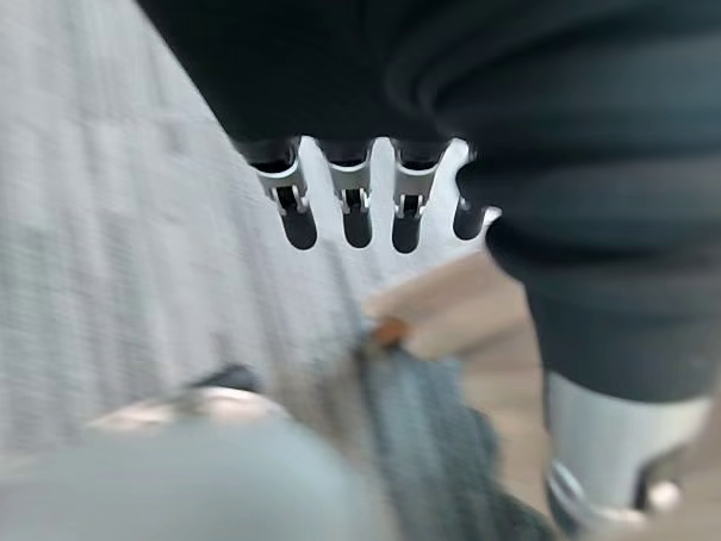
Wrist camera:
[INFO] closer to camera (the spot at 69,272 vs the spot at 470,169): the spot at 470,169
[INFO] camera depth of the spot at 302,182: 5.8 inches
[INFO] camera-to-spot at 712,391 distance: 2.9 inches
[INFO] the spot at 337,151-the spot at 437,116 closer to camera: the spot at 437,116
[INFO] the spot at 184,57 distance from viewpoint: 2.9 inches
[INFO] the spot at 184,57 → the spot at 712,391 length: 5.2 inches
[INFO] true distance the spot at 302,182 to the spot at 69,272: 20.8 inches
